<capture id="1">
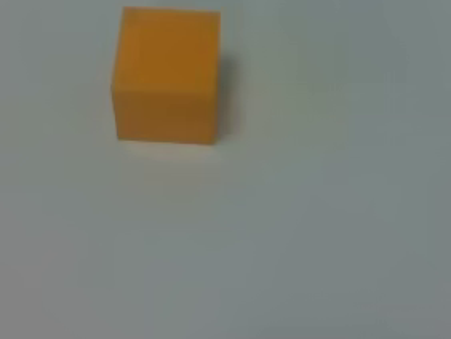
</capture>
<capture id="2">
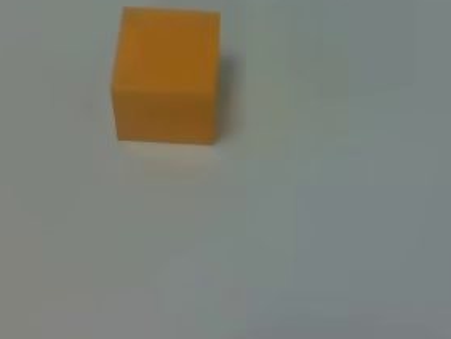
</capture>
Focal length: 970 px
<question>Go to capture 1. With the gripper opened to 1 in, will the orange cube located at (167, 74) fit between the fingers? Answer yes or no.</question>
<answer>no</answer>
